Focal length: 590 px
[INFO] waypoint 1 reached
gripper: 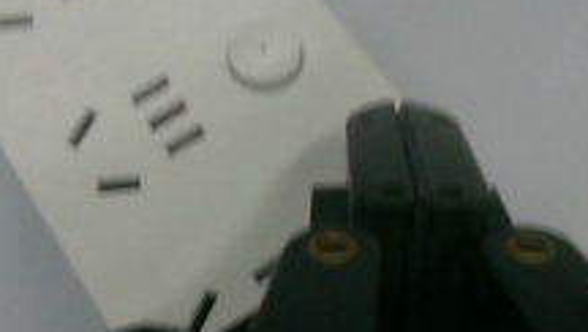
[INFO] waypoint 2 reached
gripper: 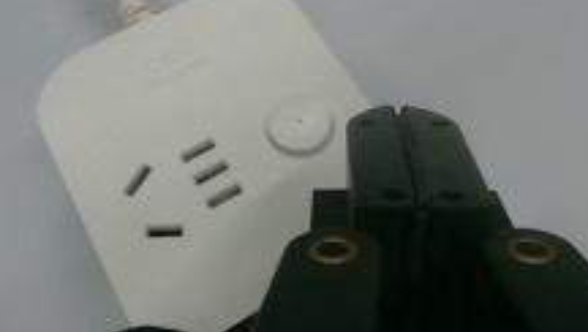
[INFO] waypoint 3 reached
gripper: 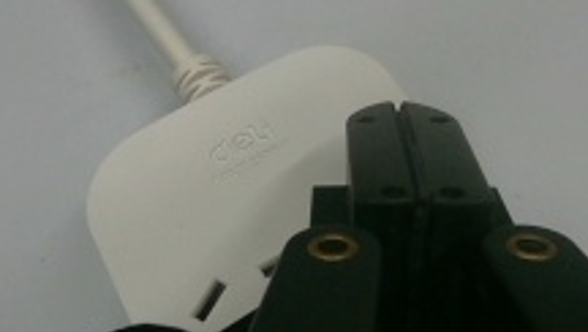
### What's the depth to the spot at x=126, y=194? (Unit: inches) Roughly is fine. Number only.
5

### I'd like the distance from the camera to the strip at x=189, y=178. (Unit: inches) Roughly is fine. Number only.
5

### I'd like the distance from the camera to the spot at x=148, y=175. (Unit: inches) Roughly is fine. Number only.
5

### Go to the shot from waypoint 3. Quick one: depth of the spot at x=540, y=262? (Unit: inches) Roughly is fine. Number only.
3

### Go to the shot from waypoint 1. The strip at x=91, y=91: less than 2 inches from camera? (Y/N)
N

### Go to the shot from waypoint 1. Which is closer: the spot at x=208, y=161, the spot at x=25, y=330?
spot at x=208, y=161

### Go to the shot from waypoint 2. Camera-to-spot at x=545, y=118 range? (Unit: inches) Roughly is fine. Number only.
6

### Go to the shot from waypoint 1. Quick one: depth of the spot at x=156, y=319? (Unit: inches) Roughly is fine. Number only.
4

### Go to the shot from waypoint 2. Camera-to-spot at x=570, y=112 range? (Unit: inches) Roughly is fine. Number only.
6

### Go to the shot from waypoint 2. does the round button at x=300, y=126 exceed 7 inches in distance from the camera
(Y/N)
N

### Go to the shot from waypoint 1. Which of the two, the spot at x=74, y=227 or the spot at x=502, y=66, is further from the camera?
spot at x=502, y=66

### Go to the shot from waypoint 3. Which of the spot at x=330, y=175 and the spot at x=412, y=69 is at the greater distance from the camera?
spot at x=412, y=69

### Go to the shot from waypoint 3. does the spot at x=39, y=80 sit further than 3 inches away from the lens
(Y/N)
Y

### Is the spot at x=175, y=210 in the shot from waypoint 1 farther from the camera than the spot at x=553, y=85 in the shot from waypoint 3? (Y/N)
N

